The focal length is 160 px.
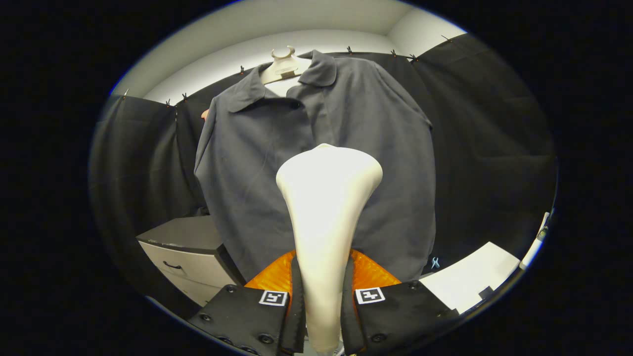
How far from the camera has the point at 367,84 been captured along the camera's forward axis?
248 millimetres

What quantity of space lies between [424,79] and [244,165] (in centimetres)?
134.7

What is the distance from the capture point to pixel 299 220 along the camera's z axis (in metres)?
0.12

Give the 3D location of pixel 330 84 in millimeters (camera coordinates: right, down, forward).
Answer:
(18, -214, 249)

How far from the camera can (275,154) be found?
259 mm

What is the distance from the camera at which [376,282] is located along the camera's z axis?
0.08 metres

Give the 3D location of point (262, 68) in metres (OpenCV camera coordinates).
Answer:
(-0.142, -0.321, 0.274)

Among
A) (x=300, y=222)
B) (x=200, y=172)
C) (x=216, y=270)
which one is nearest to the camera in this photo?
(x=300, y=222)

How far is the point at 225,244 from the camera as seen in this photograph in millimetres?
269

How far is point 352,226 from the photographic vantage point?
4.66 inches

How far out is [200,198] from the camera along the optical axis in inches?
40.35

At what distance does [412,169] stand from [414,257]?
20.0 cm

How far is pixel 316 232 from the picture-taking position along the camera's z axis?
0.11 meters

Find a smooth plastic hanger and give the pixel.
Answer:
(283, 66)

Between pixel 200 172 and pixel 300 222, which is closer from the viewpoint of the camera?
pixel 300 222

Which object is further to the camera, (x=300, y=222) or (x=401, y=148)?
(x=401, y=148)

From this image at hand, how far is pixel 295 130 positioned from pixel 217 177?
0.18 m

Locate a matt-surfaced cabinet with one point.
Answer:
(190, 252)

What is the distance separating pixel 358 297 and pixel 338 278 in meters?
0.04
